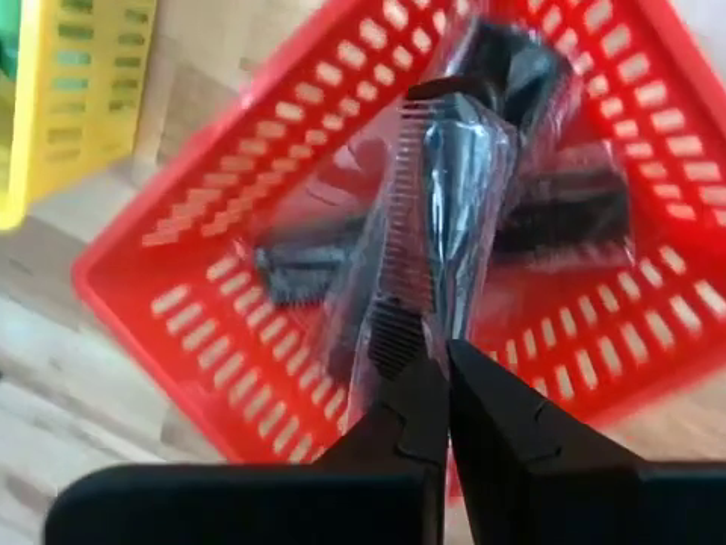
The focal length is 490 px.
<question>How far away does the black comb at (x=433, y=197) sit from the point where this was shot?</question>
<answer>111 mm.</answer>
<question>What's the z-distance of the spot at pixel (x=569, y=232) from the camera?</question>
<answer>151 mm.</answer>
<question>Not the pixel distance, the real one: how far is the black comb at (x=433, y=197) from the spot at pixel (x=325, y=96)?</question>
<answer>44 mm.</answer>
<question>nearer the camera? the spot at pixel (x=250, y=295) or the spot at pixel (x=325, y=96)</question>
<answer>The spot at pixel (x=325, y=96).</answer>
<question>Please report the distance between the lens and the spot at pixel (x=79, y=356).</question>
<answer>233 mm.</answer>
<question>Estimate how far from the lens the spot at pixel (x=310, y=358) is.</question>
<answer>179 mm.</answer>
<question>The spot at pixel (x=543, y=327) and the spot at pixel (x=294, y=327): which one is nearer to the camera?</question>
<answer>The spot at pixel (x=543, y=327).</answer>
